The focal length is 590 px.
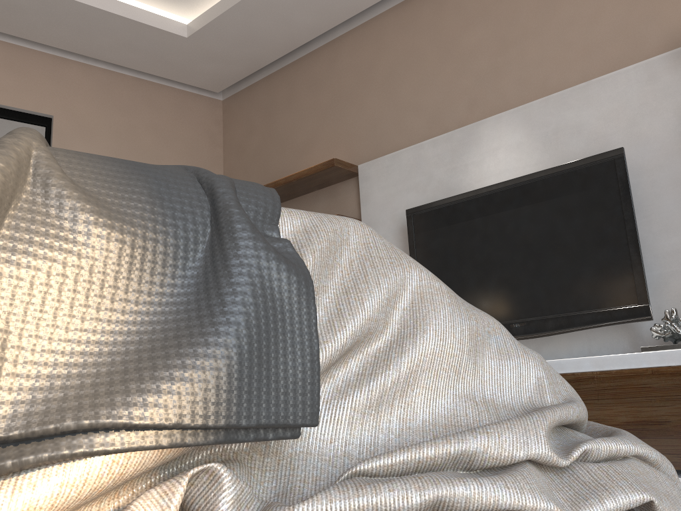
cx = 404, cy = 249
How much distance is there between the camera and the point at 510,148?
2.81 metres

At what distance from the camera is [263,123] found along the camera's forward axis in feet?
13.3

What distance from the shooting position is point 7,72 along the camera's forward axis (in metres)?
3.46

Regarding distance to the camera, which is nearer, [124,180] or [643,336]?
[124,180]

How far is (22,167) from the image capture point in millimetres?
413

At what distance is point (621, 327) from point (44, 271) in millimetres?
2319

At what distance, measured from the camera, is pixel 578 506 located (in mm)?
477

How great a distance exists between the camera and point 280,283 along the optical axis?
49 cm

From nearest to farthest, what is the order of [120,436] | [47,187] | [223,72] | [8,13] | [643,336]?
[120,436] → [47,187] → [643,336] → [8,13] → [223,72]

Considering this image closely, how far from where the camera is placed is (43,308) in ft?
1.25

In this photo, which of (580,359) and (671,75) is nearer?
(580,359)

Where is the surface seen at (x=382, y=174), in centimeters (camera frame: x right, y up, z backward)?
(-12, 42, -328)

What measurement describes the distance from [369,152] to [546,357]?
1582mm

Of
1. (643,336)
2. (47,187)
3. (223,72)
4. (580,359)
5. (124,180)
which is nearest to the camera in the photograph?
(47,187)

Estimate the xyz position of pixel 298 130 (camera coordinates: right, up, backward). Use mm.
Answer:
(-697, 779, -3833)

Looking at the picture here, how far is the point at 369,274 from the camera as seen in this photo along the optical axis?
23.9 inches

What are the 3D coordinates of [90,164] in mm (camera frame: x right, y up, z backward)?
(-254, 69, -473)

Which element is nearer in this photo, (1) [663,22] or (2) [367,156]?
(1) [663,22]

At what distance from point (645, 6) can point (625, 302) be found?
1.30 metres

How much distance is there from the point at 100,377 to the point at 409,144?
2.95m

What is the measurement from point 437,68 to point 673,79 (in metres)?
1.25

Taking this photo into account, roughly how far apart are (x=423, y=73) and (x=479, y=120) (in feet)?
1.62

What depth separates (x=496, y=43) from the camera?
2979 mm
